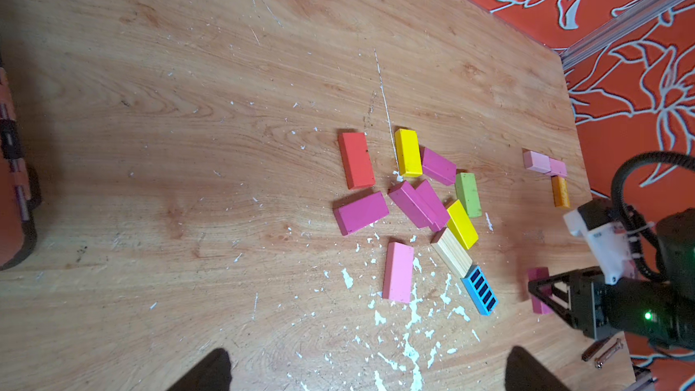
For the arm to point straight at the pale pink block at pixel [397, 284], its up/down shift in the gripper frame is 12.3 centimetres down.
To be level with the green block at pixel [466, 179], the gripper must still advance 30.9 centimetres.
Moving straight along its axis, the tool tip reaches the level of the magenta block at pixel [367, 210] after 20.8 centimetres.
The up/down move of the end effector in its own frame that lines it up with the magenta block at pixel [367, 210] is 5.5 centimetres down.
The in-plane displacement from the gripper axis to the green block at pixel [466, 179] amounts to 14.3 centimetres to the right and 6.1 centimetres down.
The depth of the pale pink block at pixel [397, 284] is 30.6 centimetres.
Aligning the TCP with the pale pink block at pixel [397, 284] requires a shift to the right.
